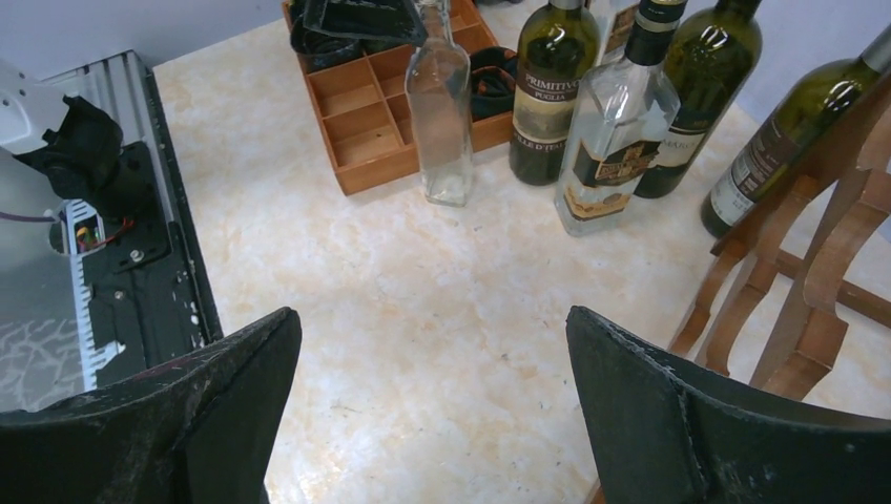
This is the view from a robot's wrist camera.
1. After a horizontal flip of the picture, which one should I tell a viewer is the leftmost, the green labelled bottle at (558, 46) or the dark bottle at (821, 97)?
the dark bottle
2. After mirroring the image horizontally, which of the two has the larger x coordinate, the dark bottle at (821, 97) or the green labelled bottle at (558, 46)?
the green labelled bottle
